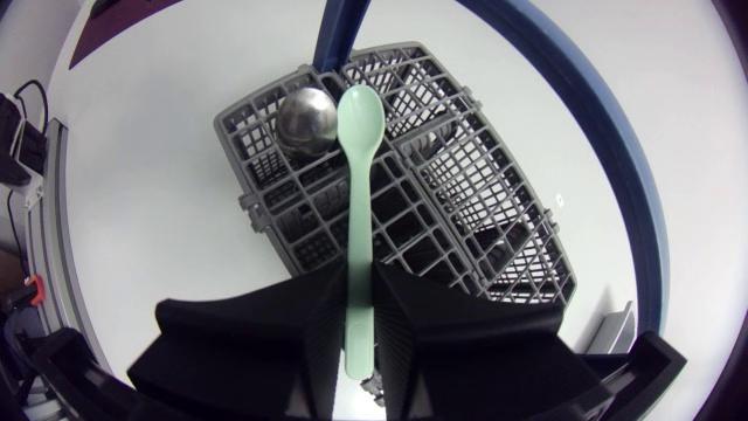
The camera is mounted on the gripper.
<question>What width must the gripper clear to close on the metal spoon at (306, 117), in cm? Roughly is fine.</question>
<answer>3 cm.</answer>
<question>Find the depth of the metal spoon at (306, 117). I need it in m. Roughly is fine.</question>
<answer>0.10 m.</answer>
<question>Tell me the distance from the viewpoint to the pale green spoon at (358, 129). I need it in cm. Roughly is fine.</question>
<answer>12 cm.</answer>
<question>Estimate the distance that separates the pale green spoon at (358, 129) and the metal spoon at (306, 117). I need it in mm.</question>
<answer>27 mm.</answer>
